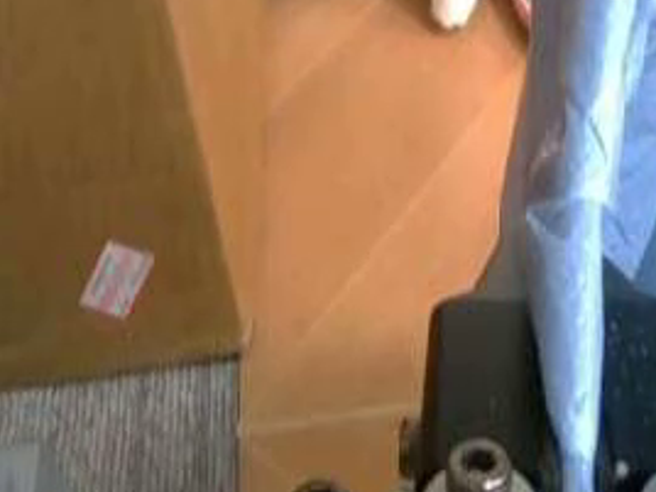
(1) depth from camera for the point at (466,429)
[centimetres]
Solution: ~10.1 centimetres
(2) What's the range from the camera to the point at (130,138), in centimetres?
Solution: ~42.3 centimetres
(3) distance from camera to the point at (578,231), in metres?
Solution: ~0.104 metres
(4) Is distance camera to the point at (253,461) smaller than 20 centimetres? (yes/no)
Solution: no
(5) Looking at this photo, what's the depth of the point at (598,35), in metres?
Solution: ~0.111 metres
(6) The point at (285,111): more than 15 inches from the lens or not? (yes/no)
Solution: yes
